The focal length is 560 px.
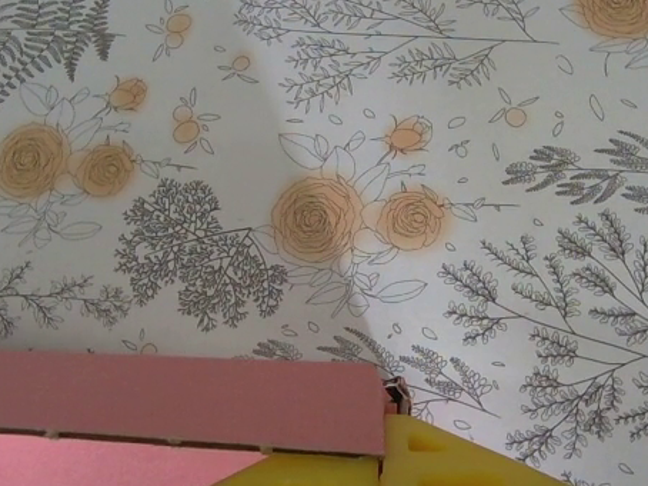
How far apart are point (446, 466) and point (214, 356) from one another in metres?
0.18

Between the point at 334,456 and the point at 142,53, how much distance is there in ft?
0.85

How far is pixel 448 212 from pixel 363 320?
58mm

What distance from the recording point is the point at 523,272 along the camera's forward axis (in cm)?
22.1

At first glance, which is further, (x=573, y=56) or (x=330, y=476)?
(x=573, y=56)

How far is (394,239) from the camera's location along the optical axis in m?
0.24

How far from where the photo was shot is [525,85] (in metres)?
0.24

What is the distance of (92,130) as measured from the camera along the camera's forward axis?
11.03 inches

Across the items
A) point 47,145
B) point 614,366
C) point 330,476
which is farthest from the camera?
point 47,145

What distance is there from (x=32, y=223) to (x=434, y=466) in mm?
254

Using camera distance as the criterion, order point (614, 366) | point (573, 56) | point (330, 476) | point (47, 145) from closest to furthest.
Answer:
point (330, 476), point (614, 366), point (573, 56), point (47, 145)

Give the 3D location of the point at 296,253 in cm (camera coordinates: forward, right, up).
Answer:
(24.3, -1.2, -0.5)

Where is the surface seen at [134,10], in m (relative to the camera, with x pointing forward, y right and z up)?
(0.294, -0.097, 0.120)

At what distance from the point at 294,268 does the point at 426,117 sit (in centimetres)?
8.9

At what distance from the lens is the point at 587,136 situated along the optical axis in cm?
23.0

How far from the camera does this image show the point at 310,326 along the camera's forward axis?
0.768 ft

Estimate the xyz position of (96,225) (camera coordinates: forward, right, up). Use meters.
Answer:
(0.266, -0.105, 0.008)

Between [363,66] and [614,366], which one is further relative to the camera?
[363,66]

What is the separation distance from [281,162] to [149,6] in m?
0.12

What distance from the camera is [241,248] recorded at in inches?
9.80

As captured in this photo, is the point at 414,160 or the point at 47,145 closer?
the point at 414,160

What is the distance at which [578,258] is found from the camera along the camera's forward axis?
0.22 metres

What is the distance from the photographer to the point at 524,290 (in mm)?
220
